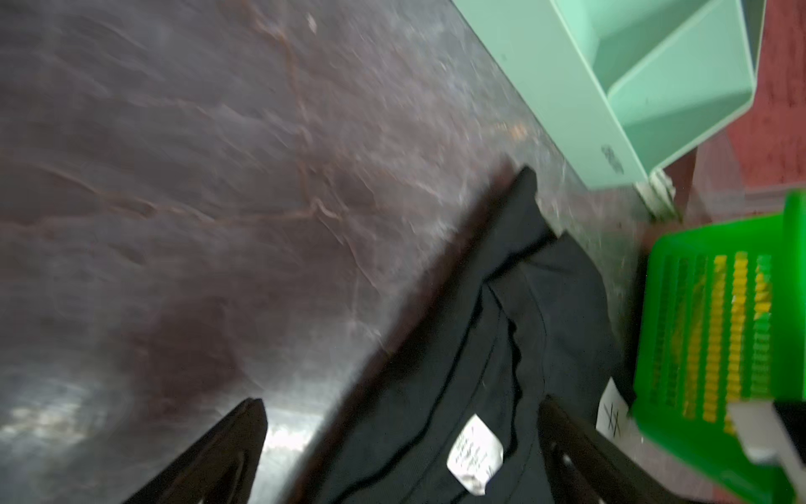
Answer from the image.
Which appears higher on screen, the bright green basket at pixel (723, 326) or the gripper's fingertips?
the bright green basket at pixel (723, 326)
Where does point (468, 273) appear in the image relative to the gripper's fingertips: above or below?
above
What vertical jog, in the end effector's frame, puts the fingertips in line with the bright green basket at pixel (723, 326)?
0.079 m down
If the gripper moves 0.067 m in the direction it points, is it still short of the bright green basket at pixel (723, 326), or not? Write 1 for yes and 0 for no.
1
